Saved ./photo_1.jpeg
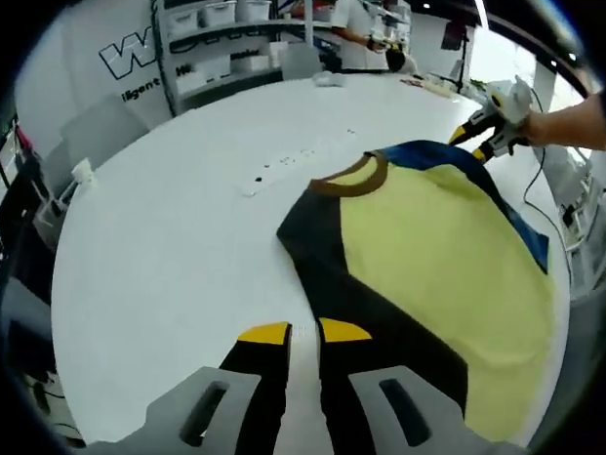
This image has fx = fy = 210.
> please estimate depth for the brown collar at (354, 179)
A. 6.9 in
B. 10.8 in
B.
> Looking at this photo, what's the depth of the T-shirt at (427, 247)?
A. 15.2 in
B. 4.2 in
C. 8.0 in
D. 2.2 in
C.
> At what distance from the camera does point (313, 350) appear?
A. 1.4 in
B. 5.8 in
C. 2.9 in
B.
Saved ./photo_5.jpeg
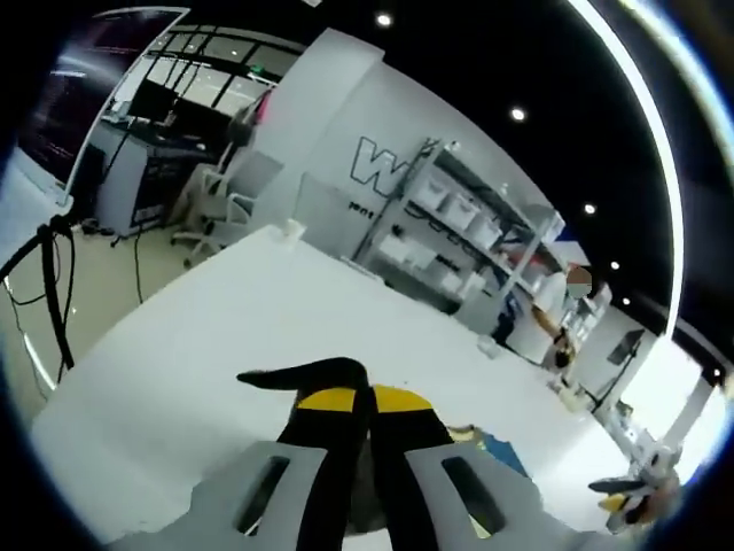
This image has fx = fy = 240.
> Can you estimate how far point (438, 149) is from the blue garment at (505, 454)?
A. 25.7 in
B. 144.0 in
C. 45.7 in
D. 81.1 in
D.
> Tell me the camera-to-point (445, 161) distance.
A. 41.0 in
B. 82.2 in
B.
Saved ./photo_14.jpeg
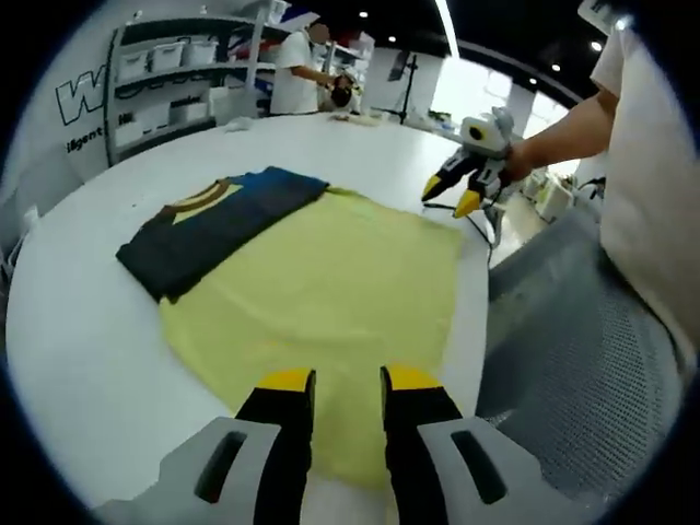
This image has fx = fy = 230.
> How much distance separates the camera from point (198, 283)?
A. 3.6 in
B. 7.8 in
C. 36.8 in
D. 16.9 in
B.
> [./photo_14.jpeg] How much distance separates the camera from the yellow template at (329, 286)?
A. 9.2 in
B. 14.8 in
A.
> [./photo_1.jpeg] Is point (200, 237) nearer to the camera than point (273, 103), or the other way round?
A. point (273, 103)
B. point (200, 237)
B.
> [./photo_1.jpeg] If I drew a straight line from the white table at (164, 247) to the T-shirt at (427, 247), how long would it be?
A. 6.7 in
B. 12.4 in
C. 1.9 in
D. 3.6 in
B.
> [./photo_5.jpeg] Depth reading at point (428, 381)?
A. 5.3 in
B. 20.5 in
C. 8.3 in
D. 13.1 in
B.
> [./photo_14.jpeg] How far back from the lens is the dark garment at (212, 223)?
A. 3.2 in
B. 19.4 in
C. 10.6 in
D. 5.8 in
C.
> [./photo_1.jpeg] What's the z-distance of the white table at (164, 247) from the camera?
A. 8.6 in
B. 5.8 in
A.
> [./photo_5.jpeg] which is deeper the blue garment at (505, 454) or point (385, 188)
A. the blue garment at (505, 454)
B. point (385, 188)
B.
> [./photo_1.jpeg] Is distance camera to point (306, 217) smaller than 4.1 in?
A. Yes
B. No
B.
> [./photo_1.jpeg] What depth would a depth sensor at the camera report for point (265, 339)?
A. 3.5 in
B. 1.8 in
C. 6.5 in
A.
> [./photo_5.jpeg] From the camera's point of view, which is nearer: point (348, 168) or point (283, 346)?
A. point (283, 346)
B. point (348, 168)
A.
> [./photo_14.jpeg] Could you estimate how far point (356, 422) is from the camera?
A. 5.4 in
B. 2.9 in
A.
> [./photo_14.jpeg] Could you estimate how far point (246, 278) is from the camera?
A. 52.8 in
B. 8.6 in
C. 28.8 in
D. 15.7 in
B.
